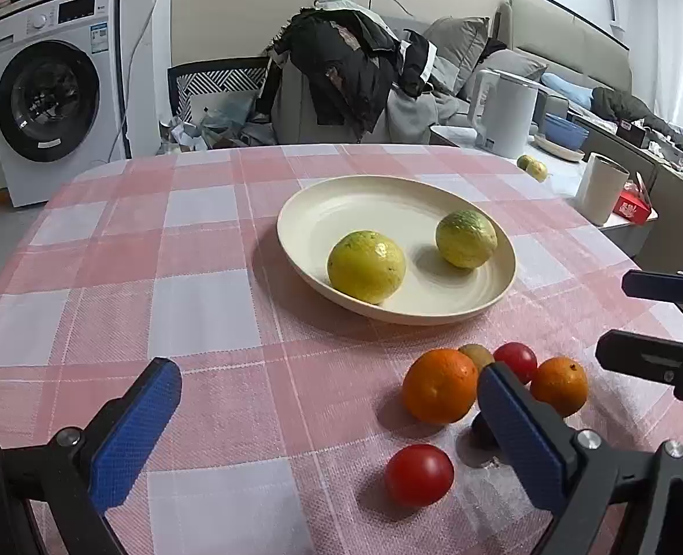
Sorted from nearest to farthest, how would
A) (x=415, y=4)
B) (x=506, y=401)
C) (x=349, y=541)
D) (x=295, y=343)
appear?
(x=506, y=401) → (x=349, y=541) → (x=295, y=343) → (x=415, y=4)

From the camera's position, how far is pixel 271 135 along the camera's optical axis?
61.46 inches

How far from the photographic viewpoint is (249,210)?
335 millimetres

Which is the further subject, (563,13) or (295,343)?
(563,13)

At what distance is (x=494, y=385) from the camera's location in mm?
100

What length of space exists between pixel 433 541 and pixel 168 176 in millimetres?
436

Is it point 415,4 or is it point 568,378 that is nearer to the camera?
point 568,378

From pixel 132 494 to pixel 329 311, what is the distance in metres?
0.171

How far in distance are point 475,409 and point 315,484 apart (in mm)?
102

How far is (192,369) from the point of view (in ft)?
0.633

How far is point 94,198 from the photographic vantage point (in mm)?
329

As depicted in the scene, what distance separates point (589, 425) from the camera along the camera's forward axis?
0.177m

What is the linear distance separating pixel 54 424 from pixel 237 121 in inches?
68.22

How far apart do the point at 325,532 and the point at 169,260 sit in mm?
229

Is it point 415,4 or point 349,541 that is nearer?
point 349,541

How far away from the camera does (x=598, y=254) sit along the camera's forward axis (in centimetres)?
34.7

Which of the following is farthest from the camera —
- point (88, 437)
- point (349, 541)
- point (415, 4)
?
point (415, 4)

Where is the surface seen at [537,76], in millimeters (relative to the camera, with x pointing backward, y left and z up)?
(-1343, -973, 966)

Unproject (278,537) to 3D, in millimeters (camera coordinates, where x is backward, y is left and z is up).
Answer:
(-128, 27, -119)

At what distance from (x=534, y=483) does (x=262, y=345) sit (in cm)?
17.6

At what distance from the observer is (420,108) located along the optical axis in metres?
1.170

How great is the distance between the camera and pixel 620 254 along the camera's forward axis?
1.164 feet

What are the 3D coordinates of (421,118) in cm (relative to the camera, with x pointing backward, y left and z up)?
(-118.3, -29.6, 57.6)
